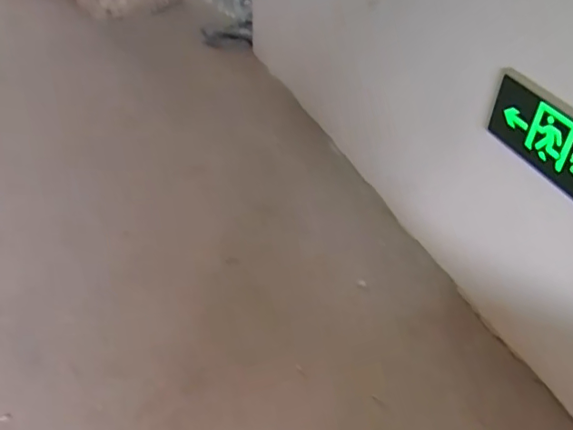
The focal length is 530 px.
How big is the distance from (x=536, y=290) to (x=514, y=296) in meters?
0.068

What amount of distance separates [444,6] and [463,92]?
1.206ft

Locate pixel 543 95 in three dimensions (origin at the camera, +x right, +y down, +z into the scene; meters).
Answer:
(0.466, -0.216, 0.924)

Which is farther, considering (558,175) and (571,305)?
(571,305)

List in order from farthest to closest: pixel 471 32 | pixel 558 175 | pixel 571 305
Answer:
pixel 471 32 > pixel 571 305 > pixel 558 175

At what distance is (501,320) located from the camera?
1350mm

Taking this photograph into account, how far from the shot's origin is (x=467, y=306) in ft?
4.383

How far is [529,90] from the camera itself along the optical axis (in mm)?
959

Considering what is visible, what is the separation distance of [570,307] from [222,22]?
202.1 cm

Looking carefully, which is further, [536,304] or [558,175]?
[536,304]

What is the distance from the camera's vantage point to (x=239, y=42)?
8.305 feet

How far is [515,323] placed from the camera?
1.317 m

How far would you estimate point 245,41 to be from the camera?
249.1 centimetres

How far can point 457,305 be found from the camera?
1.347 m

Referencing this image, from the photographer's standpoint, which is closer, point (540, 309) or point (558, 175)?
point (558, 175)

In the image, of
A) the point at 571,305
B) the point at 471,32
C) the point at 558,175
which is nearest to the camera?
the point at 558,175

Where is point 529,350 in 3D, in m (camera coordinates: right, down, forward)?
(0.611, 0.341, 1.284)

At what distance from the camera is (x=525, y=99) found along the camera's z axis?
98.9 centimetres

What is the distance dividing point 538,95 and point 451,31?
0.561 meters

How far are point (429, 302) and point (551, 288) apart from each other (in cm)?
30.5

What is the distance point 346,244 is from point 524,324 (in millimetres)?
550

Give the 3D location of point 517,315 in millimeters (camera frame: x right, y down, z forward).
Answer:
(590, 259, 1311)

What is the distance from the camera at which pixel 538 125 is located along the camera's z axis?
952 millimetres
